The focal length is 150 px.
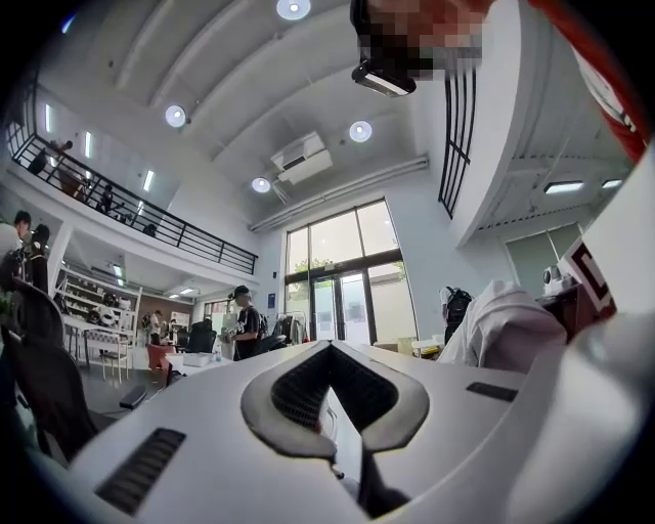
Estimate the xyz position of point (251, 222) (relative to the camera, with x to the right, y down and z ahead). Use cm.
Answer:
(-296.7, -159.3, 555.5)

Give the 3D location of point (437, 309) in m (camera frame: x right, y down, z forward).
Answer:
(2.334, 0.983, 2.804)

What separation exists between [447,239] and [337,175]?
3619mm

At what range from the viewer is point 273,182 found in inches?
183.97

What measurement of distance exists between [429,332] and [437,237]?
6.884 feet

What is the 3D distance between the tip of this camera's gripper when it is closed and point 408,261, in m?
3.678

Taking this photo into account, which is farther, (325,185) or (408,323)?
(325,185)

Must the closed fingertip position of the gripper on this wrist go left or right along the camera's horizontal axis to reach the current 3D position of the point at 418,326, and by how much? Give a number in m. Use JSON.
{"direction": "right", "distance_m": 1.937}

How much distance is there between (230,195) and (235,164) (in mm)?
1154

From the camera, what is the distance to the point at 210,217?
13.577ft

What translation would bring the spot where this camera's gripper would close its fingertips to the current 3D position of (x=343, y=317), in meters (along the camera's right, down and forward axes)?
(0.415, 1.403, 3.871)

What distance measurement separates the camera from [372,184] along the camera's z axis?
13.524 feet

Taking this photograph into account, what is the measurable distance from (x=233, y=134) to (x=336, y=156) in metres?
3.287

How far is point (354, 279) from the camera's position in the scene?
4.086m

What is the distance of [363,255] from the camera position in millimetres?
4047

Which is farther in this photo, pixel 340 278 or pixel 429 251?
pixel 340 278

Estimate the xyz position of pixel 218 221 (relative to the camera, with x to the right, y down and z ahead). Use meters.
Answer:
(-3.589, -1.382, 4.385)

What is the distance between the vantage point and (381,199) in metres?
4.158

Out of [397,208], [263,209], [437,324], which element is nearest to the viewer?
[437,324]

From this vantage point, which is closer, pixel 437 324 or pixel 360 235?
pixel 437 324

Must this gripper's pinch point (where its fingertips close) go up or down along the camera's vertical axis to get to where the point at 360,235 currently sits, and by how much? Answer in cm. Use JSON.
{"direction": "up", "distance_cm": 82.1}

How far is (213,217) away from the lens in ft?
13.870

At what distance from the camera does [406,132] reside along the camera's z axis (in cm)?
327.4

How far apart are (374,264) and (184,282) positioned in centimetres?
640.3

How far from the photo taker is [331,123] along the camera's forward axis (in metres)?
3.498

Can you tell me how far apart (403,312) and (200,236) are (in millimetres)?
5921

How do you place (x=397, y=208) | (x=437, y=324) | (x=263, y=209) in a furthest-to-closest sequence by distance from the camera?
(x=263, y=209), (x=397, y=208), (x=437, y=324)
